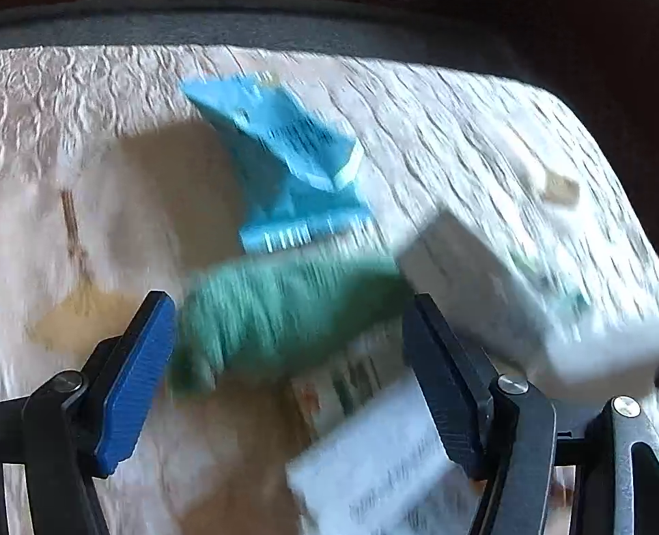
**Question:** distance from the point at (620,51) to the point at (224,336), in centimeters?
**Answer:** 150.2 cm.

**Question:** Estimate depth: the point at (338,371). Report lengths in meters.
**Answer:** 0.193 m.

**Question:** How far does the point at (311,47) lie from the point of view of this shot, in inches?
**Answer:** 44.7 in.

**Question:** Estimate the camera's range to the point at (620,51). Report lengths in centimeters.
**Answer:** 101.2 cm.

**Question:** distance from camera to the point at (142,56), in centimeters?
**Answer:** 26.7 cm.

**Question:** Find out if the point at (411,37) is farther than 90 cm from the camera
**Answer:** Yes.

